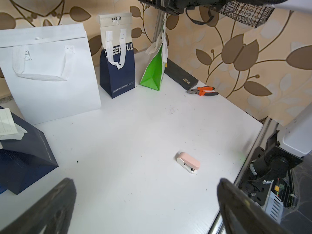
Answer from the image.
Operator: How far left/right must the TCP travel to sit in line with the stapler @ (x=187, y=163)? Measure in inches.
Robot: 4.9 in to the right, roughly.
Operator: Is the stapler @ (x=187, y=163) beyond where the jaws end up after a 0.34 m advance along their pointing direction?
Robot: no
